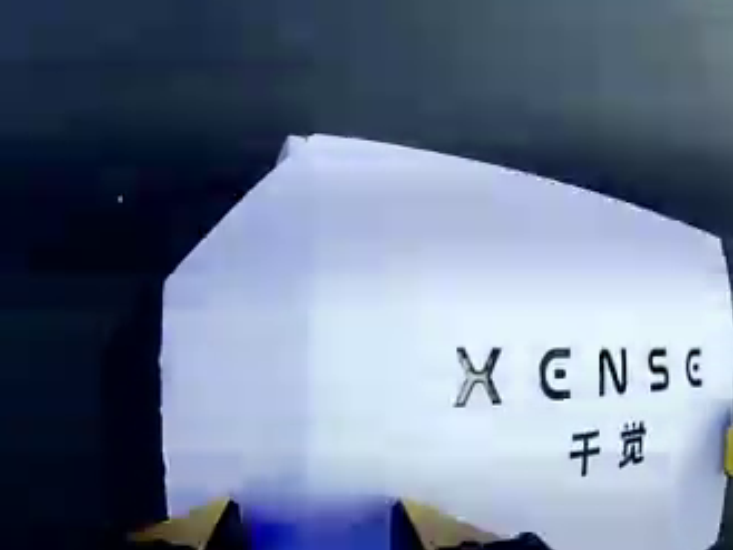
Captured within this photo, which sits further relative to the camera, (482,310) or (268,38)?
(268,38)

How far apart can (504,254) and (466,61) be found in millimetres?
109

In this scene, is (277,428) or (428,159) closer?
(277,428)

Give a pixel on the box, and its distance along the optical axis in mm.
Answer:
[491,303], 124 mm

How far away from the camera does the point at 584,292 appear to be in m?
0.137

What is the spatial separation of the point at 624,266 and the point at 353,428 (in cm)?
10.8

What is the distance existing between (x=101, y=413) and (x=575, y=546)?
0.509 ft

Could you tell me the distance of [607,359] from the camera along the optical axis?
0.135 meters

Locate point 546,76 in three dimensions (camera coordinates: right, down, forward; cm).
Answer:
(9.0, -10.0, 20.8)

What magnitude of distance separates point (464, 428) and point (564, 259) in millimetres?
61

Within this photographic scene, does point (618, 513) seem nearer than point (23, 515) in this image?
No

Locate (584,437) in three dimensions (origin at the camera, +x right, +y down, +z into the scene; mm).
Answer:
(68, 47, 127)

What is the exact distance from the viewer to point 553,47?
0.215 meters

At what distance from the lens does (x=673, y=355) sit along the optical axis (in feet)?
0.498

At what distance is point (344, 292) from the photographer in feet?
0.366

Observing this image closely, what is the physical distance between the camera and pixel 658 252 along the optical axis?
15.4 cm

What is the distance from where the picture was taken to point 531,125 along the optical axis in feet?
0.644

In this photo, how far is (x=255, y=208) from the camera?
110 millimetres
